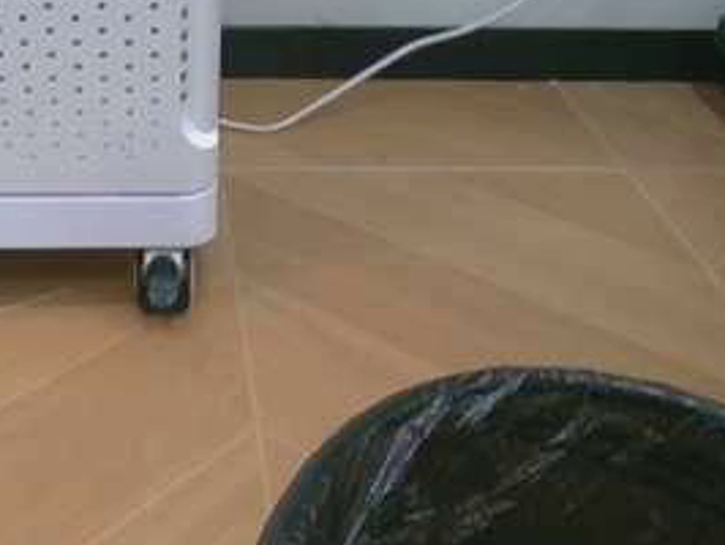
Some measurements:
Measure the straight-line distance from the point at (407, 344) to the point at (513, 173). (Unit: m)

0.337

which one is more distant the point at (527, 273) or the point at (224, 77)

point at (224, 77)

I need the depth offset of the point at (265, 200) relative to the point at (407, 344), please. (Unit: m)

0.181

